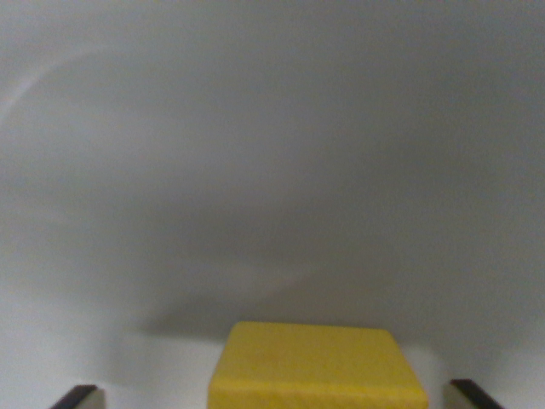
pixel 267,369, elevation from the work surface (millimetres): 34
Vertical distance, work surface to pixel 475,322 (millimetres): 0
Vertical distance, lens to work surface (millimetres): 144
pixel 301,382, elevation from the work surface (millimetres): 41
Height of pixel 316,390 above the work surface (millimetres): 43
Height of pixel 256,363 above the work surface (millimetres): 31
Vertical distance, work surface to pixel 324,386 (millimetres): 42
